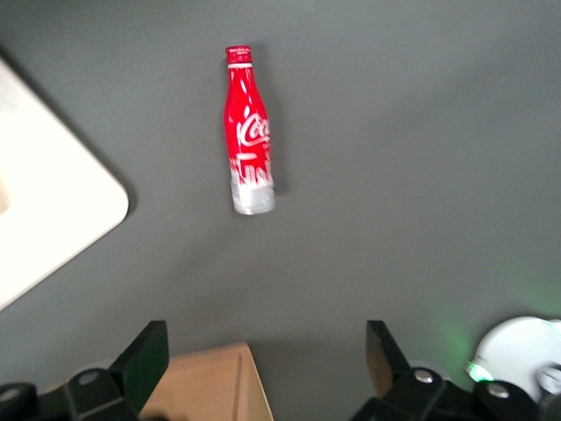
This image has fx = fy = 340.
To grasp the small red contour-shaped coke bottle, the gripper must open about 2.0in.
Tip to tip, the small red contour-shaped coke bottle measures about 7.4in.
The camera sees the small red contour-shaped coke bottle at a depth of 14.6in.
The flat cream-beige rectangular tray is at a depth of 16.9in.
